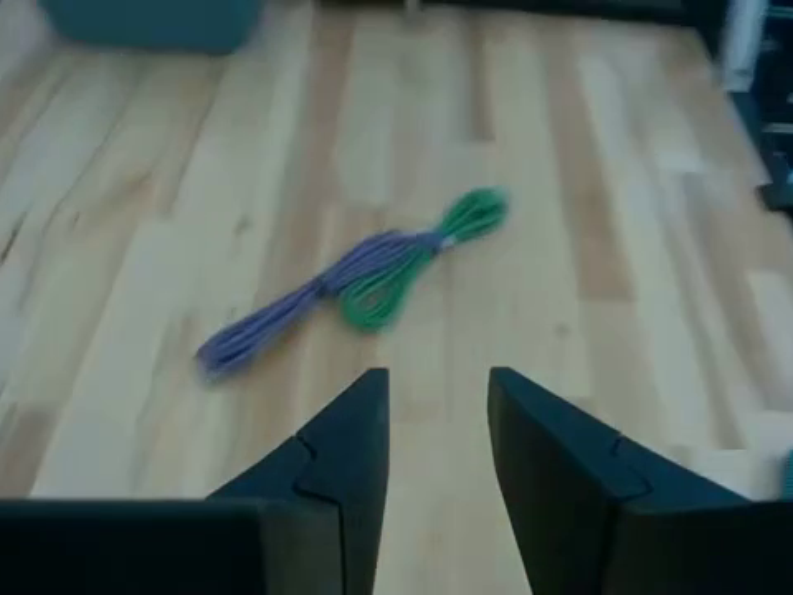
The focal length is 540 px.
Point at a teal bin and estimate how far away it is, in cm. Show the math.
Pixel: (175, 25)
Edges: (55, 27), (255, 27)
Apparent size = 255 - 55 = 200 px
Physical size ≈ 18.2 cm
Depth = focal length * physical size / apparent size = 540 * 18.2 / 200 = 49.1 cm
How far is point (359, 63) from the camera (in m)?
0.515
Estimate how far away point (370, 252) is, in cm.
37.6
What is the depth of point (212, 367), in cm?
32.6
